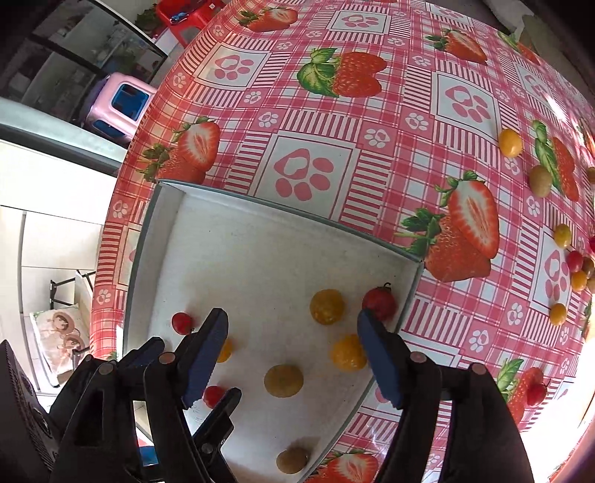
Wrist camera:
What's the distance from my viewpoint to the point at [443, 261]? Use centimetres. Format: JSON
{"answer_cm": 13.2}
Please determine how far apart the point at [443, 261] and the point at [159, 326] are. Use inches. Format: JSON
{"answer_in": 10.0}
